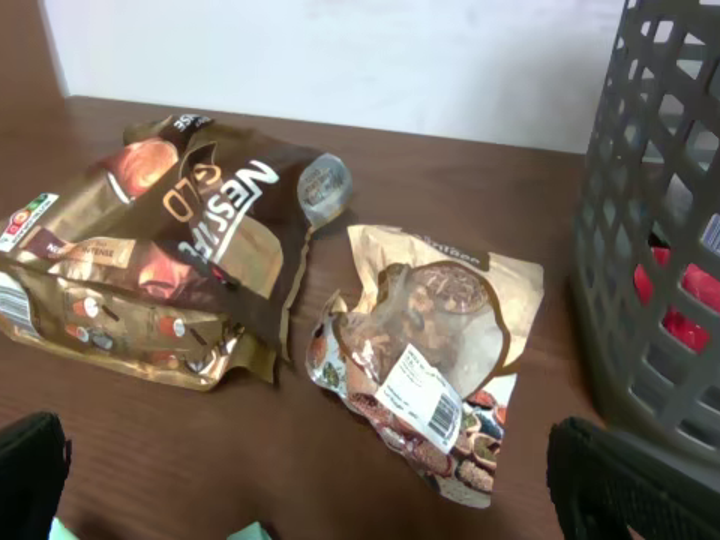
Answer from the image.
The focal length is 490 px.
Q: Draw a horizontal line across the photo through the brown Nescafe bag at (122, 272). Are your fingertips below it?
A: Yes.
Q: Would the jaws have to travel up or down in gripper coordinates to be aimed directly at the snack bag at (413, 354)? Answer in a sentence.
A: In the gripper frame, pointing straight at the snack bag at (413, 354) requires the gripper to move down.
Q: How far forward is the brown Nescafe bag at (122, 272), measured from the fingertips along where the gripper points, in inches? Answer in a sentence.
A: Counting only the direction the gripper points, the brown Nescafe bag at (122, 272) is ahead of the jaw tips by 6.8 in.
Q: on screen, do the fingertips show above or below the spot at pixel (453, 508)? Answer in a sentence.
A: The fingertips appear above the spot at pixel (453, 508) in the picture.
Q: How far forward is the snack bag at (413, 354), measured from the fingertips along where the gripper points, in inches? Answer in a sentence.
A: Counting only the direction the gripper points, the snack bag at (413, 354) is ahead of the jaw tips by 6.2 in.
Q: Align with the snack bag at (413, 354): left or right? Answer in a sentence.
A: Relative to the gripper, the snack bag at (413, 354) is on the right.
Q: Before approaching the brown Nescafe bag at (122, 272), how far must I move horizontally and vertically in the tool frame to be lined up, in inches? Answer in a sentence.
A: The sideways and vertical offset from the gripper's axis to the brown Nescafe bag at (122, 272) is 4.0 in left and 1.9 in down.
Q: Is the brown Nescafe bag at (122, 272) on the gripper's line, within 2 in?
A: no
